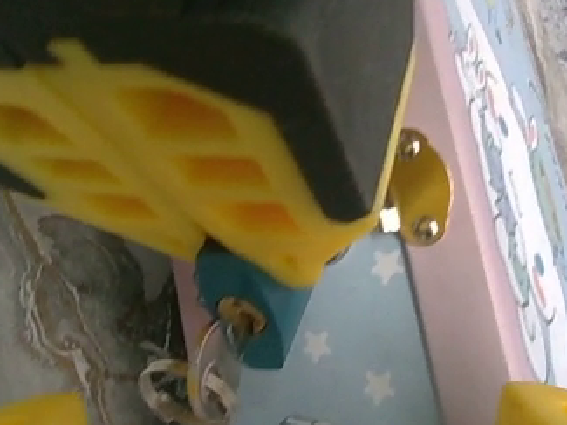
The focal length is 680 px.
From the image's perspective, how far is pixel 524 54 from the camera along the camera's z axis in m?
0.22

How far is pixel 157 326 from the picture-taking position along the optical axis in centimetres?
18.8

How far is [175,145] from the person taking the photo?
0.220 feet

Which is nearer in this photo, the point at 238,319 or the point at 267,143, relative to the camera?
the point at 267,143

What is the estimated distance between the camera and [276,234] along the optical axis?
0.276 ft

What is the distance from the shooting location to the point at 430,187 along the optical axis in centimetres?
12.7

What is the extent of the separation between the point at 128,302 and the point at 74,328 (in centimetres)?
1.7

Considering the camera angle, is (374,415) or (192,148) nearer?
(192,148)

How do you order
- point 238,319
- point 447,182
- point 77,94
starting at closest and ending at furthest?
point 77,94 < point 238,319 < point 447,182

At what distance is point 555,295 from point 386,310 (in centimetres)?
6.0

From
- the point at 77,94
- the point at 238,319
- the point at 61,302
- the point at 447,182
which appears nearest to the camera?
the point at 77,94

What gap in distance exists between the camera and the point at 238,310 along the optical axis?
0.10 meters

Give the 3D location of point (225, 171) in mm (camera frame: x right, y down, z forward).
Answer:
(-6, -4, 74)

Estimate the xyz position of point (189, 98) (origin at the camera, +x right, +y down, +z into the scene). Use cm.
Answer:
(-0.9, -1.1, 6.3)

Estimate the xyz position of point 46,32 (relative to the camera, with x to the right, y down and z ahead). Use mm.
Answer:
(-19, -14, 54)

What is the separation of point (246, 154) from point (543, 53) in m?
0.47

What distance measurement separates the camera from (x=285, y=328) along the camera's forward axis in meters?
0.10

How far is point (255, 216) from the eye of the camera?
8.3 centimetres

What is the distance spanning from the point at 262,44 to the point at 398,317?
9.1 centimetres

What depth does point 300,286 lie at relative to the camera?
0.10 meters

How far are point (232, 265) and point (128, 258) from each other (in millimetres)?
95

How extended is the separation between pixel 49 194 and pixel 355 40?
0.155ft

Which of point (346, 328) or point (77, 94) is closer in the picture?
point (77, 94)
